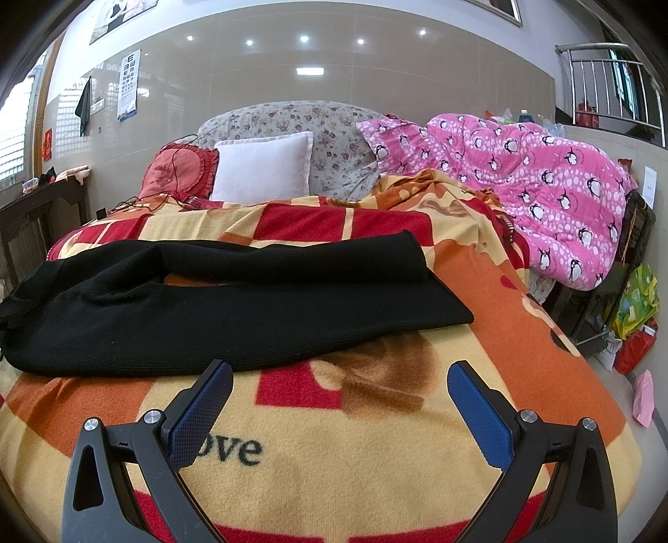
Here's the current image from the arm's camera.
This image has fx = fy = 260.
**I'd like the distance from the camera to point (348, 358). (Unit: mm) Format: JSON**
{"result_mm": 182}

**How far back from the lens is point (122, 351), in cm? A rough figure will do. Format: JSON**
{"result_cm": 15}

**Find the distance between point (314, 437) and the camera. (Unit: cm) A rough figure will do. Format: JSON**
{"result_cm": 13}

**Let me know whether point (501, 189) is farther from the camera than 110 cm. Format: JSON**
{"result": false}

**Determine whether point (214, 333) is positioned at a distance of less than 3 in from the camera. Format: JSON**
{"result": false}

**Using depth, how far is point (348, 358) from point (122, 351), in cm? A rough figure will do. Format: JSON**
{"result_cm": 19}

